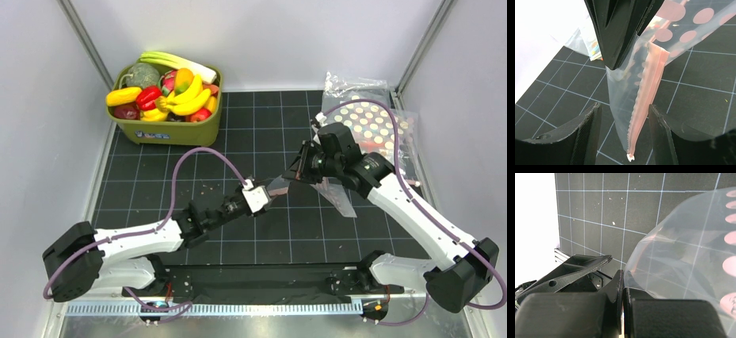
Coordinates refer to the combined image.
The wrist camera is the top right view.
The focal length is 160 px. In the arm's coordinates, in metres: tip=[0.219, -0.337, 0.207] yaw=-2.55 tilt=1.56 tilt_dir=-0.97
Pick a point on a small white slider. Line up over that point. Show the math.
Small white slider: at (630, 157)
Going straight down, the gripper lands at: (634, 120)
Error right in the picture ≈ -0.064 m
Error up in the picture ≈ 0.009 m, after correcting for the viewing angle (in raw pixels, the point is below the landing spot)
Picture right, in the arm's axes = (cos(yaw), sin(yaw)) = (cos(-2.55), sin(-2.55)) = (-0.830, -0.558)
Picture up, in the arm's axes = (-sin(yaw), cos(yaw)) = (0.558, -0.830)
Move = error right · picture right + error up · picture up = -0.064 · (-0.830, -0.558) + 0.009 · (0.558, -0.830) = (0.058, 0.028) m
New position = tip + move = (0.219, -0.337) + (0.058, 0.028) = (0.277, -0.309) m
Distance to move = √(0.058² + 0.028²) = 0.064 m
Lined up before moving (within 0.02 m)? 0.064 ≥ 0.02, so no
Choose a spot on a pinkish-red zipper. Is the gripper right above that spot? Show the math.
Pinkish-red zipper: at (648, 86)
Going straight down, the gripper lands at: (634, 120)
Error right in the picture ≈ 0.027 m
Error up in the picture ≈ 0.011 m
Picture right, in the arm's axes = (cos(yaw), sin(yaw)) = (cos(-2.55), sin(-2.55)) = (-0.830, -0.558)
Picture up, in the arm's axes = (-sin(yaw), cos(yaw)) = (0.558, -0.830)
Move = error right · picture right + error up · picture up = 0.027 · (-0.830, -0.558) + 0.011 · (0.558, -0.830) = (-0.016, -0.024) m
New position = tip + move = (0.219, -0.337) + (-0.016, -0.024) = (0.203, -0.361) m
Distance to move = √((-0.016)² + (-0.024)²) = 0.029 m
Lined up (within 0.02 m)? 0.029 ≥ 0.02, so no
